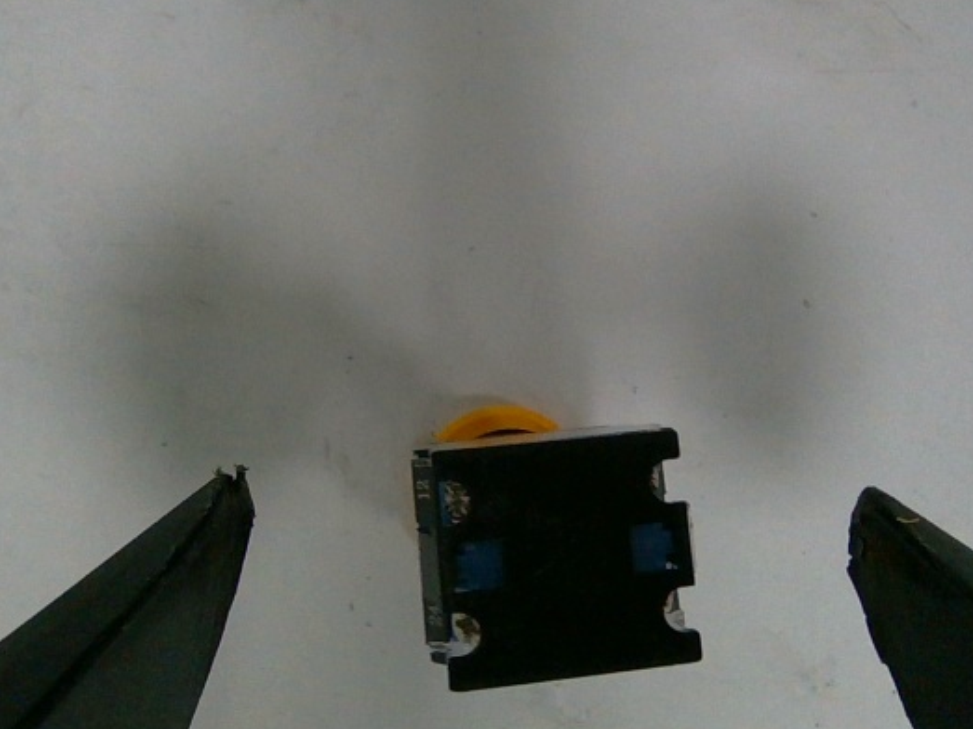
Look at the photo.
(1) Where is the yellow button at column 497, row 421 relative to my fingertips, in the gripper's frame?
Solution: 0.4 centimetres to the left, 2.9 centimetres down, 5.2 centimetres forward
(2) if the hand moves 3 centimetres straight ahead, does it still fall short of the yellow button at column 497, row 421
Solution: yes
